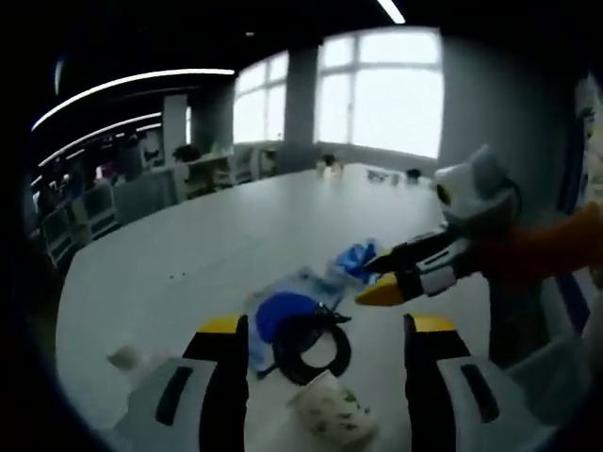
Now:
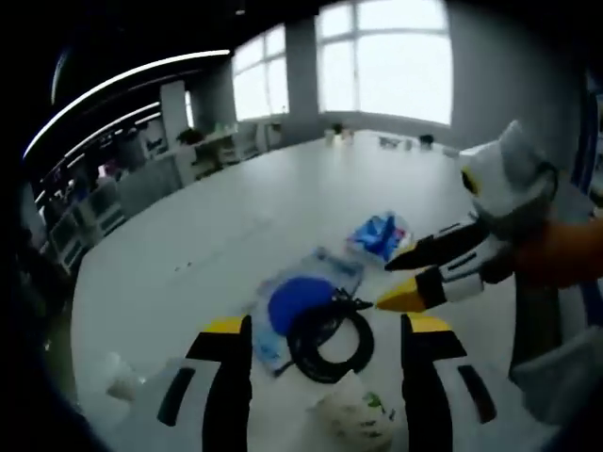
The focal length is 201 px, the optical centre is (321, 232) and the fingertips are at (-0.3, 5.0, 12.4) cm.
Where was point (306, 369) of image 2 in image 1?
[289, 373]
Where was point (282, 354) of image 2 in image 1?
[267, 358]
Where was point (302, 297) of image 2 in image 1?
[287, 309]
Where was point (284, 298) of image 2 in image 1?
[270, 309]
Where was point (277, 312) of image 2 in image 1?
[264, 321]
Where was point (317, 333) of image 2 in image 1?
[299, 341]
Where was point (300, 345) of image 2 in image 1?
[284, 351]
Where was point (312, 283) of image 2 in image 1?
[296, 299]
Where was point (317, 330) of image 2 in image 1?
[300, 338]
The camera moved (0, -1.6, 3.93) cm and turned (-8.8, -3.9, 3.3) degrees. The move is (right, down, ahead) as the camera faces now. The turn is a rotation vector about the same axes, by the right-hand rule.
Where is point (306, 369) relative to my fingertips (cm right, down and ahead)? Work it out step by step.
Same point in image 1: (289, 373)
Lens distortion: large, but it mostly cancels out here
Corrected for the turn = (289, 373) rotated by (8.8, 3.9, -3.3) degrees = (312, 331)
Shift in y = 331 - 369 = -38 px
Pixels from centre = 331 - 232 = 99 px
Depth = (focal length × move down - pixels from centre × move ahead) / shift = (201 × (-1.6) - 99 × 3.93) / (-38) = (-321.6 - 389.07) / (-38) = -710.67 / (-38) = 18.7 cm
Right of the camera ≈ -1.6 cm
Down from the camera ≈ 15.5 cm
From the fingertips = (right, down, depth) - fingertips = (-1.6, 15.5, 18.7) - (-0.3, 5.0, 12.4) = (-1.3, 10.5, 6.3) cm
Between the fingers? no
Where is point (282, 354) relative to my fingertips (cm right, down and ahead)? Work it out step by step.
Same point in image 1: (267, 358)
Lens distortion: too large to triangulate
Estimated depth ≈ 21.5 cm
Right of the camera ≈ -4.9 cm
Down from the camera ≈ 15.4 cm
From the fingertips = (right, down, depth) - fingertips = (-4.9, 15.4, 21.5) - (-0.3, 5.0, 12.4) = (-4.6, 10.4, 9.1) cm
Between the fingers? no
